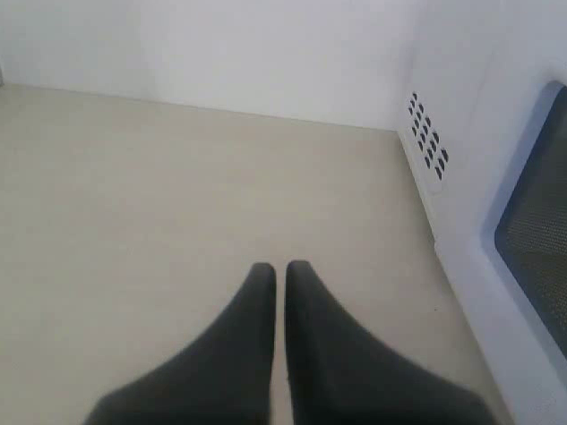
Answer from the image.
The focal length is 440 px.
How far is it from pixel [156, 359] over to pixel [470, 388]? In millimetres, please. 205 millimetres
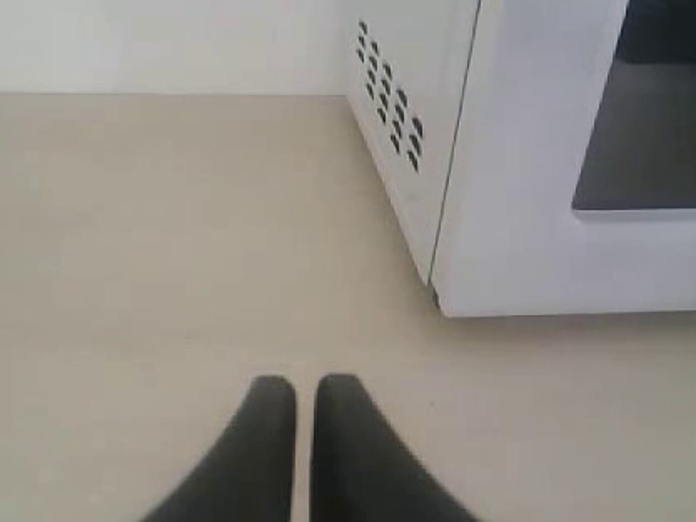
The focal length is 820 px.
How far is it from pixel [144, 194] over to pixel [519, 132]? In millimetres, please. 258 millimetres
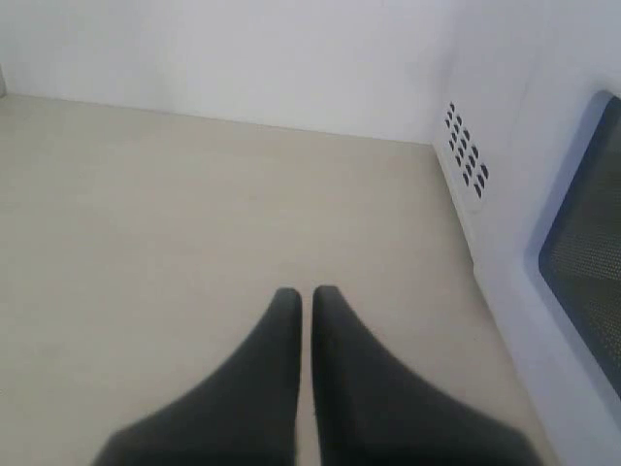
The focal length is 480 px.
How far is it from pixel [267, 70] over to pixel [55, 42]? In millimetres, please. 269 millimetres
